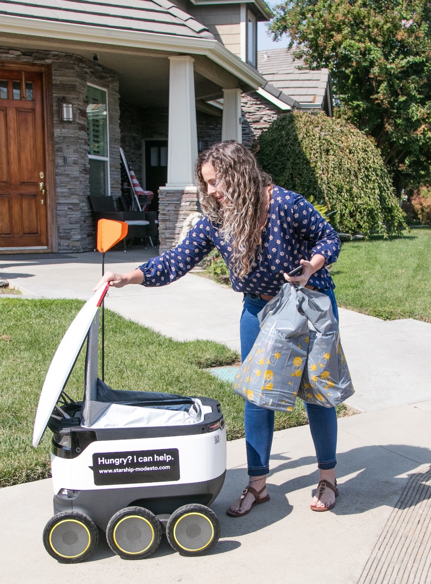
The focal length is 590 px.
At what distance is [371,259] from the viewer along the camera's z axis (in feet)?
34.9

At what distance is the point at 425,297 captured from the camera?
24.4ft

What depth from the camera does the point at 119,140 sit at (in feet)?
39.2

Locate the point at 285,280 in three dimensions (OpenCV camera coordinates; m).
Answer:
(0.32, -0.05, 2.64)

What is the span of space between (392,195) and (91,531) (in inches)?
506

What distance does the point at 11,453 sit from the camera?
3.14 meters

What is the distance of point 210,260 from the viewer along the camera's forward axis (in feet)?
29.9

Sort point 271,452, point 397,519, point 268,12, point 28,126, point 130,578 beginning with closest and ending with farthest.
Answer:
point 130,578 < point 397,519 < point 271,452 < point 28,126 < point 268,12

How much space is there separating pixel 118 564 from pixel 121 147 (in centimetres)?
1274

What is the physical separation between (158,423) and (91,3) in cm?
905

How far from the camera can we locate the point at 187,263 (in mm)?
2863

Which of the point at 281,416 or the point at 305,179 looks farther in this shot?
the point at 305,179

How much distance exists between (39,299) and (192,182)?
14.1 feet

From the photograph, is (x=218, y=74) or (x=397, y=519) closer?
(x=397, y=519)

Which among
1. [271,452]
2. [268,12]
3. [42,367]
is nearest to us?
[271,452]

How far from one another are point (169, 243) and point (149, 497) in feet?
25.4

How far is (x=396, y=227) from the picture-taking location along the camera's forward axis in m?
14.5

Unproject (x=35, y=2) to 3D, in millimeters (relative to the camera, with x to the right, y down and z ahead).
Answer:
(-2702, -4351, 8859)

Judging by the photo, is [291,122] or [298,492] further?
[291,122]

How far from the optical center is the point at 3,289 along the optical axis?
727 centimetres

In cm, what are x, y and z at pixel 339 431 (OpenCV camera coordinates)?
(78, 87, 368)

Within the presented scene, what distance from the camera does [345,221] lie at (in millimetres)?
12859

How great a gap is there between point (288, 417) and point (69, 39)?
7.50 metres
